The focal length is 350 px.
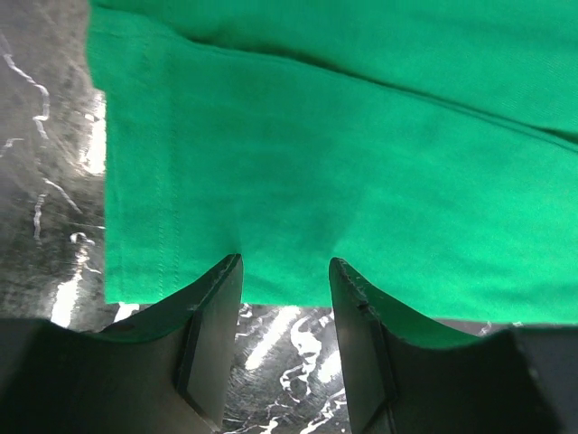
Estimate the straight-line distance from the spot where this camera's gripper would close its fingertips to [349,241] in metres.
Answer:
0.033

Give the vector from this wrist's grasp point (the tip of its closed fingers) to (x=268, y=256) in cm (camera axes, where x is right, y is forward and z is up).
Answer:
(-0.8, 0.9, 0.3)

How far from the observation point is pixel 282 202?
0.469ft

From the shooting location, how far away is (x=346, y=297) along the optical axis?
0.117 meters

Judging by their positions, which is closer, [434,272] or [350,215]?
[350,215]

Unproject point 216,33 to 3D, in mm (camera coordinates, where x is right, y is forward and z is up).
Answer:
(-22, 102, 55)

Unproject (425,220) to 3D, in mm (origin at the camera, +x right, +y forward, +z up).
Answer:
(62, 160, 0)

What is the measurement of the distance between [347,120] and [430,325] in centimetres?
7.6

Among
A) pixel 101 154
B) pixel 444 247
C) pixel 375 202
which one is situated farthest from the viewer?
pixel 444 247

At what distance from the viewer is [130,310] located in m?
0.171

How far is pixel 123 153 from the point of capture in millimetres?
118

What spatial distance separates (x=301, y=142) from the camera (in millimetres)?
128

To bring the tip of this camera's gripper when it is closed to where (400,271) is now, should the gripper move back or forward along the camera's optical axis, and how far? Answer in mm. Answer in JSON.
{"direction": "forward", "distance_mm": 28}

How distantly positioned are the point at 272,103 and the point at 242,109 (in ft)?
0.033

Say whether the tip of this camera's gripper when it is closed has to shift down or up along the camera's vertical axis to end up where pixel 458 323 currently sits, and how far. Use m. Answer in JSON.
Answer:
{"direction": "down", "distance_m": 0.045}

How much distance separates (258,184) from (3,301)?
0.128 m

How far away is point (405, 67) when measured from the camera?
0.380 ft

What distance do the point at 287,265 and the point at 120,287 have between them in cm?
7.2

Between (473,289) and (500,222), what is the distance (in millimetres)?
46

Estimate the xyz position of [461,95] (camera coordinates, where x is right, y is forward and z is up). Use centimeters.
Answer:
(6.1, 12.5, 4.5)

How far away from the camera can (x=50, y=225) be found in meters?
0.137

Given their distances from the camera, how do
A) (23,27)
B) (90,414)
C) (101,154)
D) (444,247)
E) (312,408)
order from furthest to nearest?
1. (312,408)
2. (444,247)
3. (101,154)
4. (23,27)
5. (90,414)

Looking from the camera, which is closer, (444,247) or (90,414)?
(90,414)

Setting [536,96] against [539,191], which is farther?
[539,191]

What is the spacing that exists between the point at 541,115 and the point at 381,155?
0.208 feet

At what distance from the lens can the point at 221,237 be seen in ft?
0.483

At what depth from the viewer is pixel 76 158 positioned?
0.124 metres
